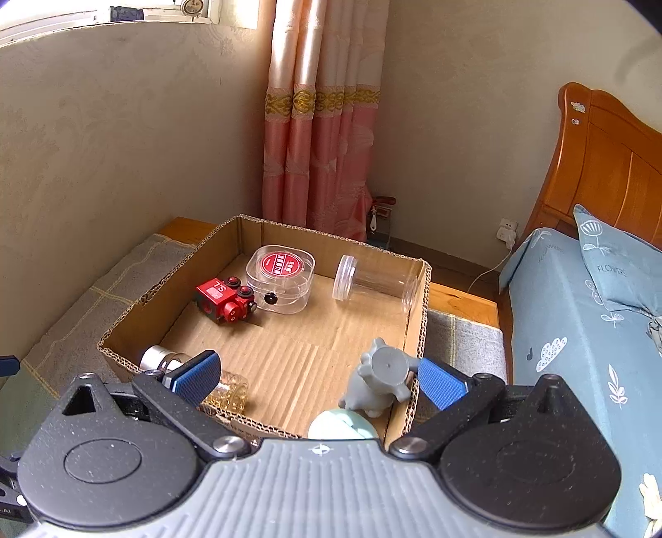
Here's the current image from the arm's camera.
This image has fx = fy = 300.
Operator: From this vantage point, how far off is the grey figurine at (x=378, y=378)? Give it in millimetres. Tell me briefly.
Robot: In camera coordinates, the grey figurine at (x=378, y=378) has a depth of 207 mm.
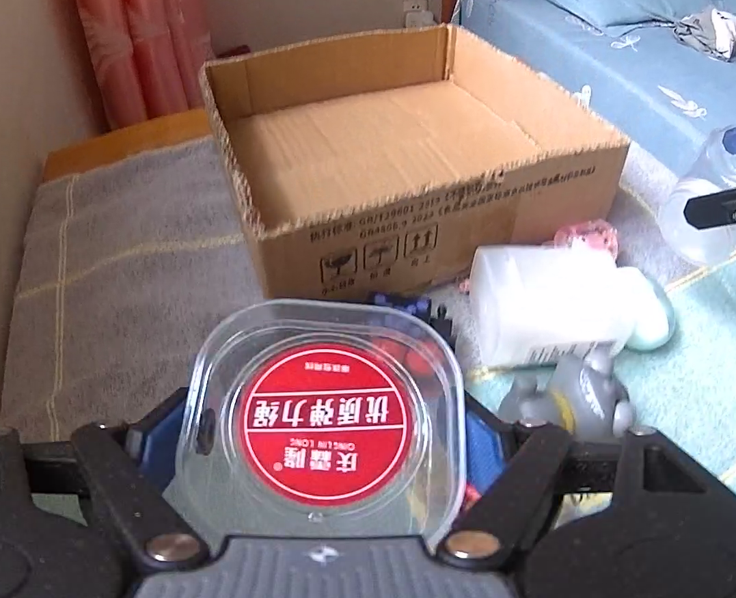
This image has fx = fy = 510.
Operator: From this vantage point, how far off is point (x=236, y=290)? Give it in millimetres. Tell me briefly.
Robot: In camera coordinates, point (x=236, y=290) has a depth of 311 mm.
